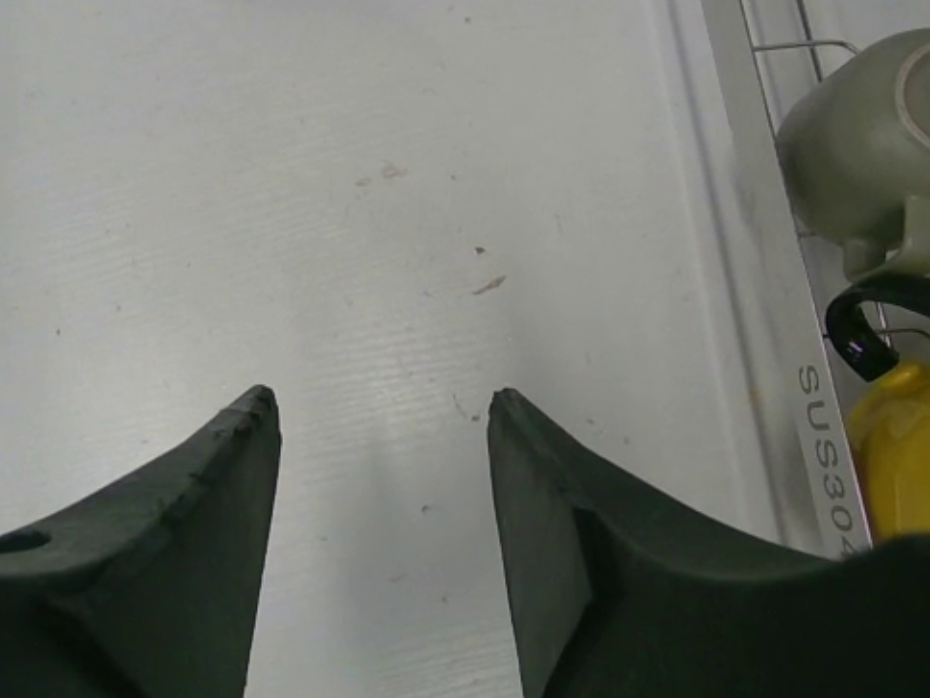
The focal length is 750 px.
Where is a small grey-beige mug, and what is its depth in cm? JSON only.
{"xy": [890, 149], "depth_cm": 22.7}
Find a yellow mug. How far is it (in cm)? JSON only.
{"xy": [923, 427], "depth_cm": 21.6}
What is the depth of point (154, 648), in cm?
7.1
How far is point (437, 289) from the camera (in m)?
0.326
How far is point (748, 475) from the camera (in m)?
0.304
